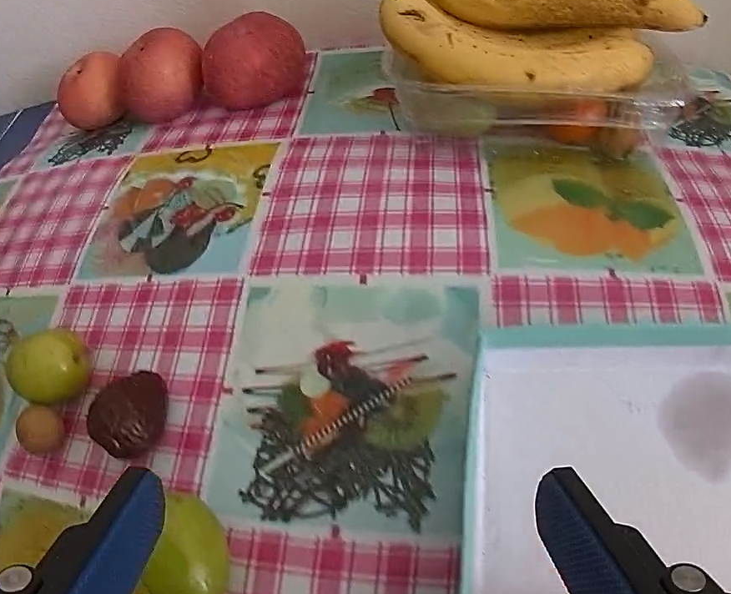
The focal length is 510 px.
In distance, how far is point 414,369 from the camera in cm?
22.7

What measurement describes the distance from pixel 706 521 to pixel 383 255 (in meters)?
0.199

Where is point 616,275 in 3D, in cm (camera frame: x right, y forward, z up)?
(12.5, 23.4, 1.2)

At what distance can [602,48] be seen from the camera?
25.3 centimetres

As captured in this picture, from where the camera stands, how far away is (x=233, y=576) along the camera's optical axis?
0.182 m

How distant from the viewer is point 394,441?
0.209 meters

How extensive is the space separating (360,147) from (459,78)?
88mm

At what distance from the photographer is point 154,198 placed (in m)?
0.316

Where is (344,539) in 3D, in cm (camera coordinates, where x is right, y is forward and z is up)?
(-0.8, 18.7, -9.6)

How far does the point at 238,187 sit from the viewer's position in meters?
0.311

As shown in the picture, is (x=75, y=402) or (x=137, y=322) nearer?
(x=75, y=402)

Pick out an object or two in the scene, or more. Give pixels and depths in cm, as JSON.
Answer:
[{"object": "tray", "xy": [716, 345], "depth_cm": 19.2}]

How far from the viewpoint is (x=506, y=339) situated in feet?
0.654

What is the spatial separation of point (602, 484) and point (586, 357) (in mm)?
55

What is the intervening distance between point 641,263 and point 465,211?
0.323ft

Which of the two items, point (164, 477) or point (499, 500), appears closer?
point (499, 500)

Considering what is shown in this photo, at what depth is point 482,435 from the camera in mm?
201

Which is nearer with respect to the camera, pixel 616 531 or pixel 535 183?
pixel 616 531
